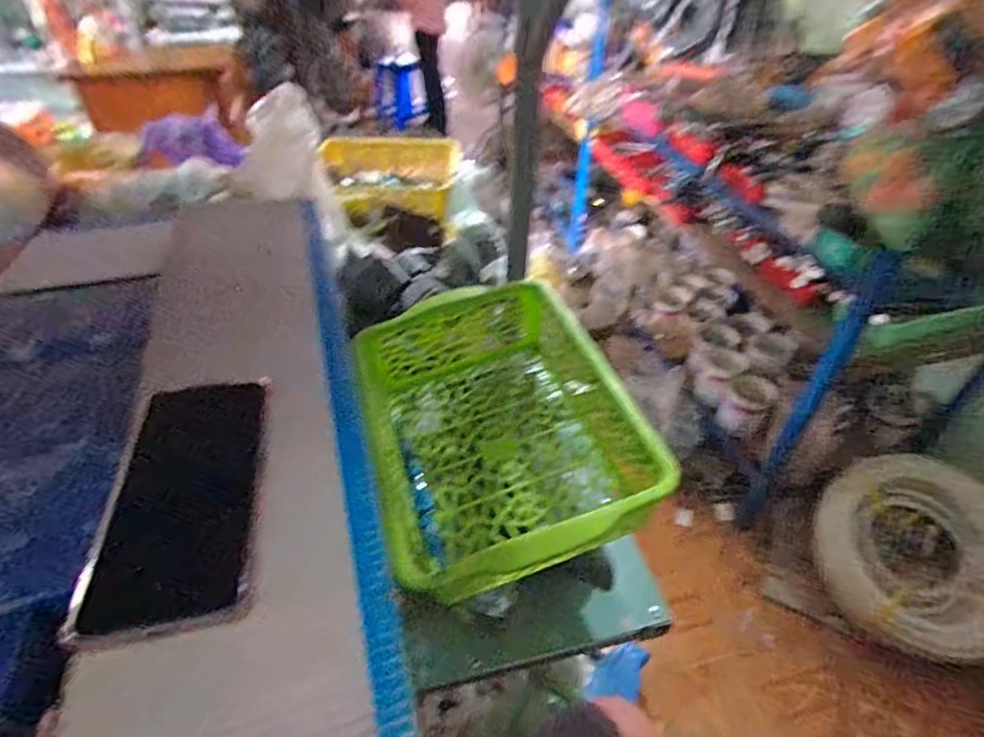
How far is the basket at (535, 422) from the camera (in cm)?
48.6
